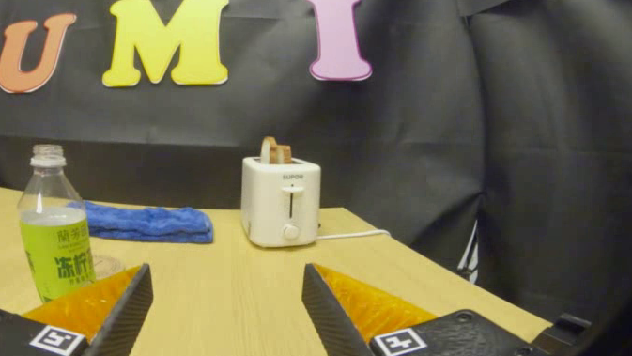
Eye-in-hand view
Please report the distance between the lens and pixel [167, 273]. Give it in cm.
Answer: 37.0 centimetres
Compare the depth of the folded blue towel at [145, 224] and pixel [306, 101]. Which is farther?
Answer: pixel [306, 101]
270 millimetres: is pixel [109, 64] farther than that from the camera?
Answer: yes
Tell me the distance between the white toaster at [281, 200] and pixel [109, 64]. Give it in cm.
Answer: 63.5 centimetres
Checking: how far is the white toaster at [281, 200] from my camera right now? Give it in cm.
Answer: 50.3 centimetres
